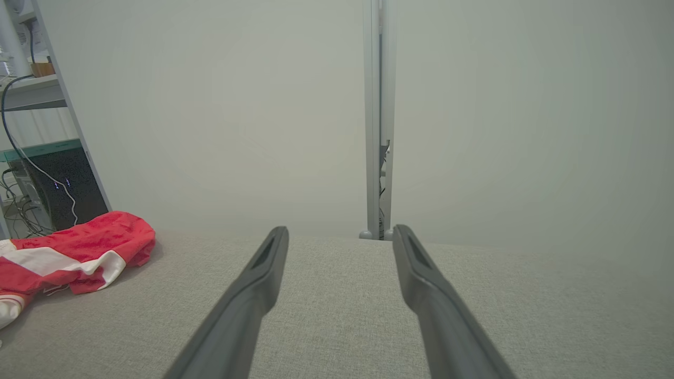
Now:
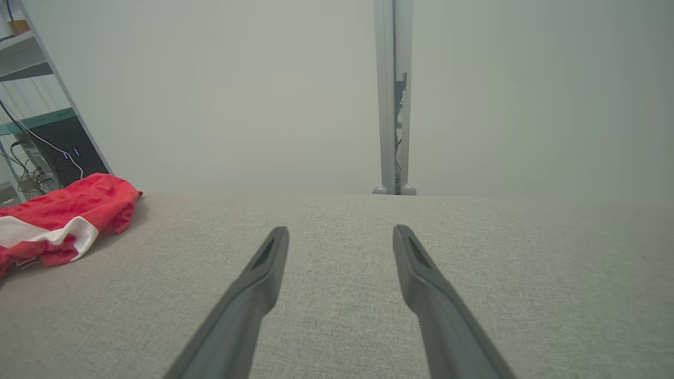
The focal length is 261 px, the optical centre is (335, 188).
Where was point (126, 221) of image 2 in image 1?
[147, 256]
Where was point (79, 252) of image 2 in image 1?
[106, 282]
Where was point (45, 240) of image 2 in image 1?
[79, 270]
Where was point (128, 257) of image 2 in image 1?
[153, 288]
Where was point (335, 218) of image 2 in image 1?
[332, 259]
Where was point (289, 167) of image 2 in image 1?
[284, 210]
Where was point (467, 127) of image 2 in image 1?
[440, 183]
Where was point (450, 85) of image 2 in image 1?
[425, 148]
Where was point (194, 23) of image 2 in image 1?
[212, 84]
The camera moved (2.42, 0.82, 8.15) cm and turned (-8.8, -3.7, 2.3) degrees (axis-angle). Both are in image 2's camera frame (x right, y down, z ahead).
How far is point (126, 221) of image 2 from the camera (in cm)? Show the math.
Match in image 1: (147, 256)
Lens distortion: small
With the camera's turn undone = (147, 256) rotated by (8.8, 3.7, -2.3) degrees = (178, 219)
Disparity in x = 178 - 126 = 52 px
Pixels from centre = 178 - 335 = -157 px
Depth = (focal length * move right - pixels from centre * move ahead) / disparity = (261 * 2.42 - (-157) * 8.15) / 52 = (631.62 - (-1279.55)) / 52 = 1911.17 / 52 = 36.8 cm
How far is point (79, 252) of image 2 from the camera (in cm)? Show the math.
Match in image 1: (106, 282)
Lens distortion: too large to triangulate
Depth by eye ≈ 31.2 cm
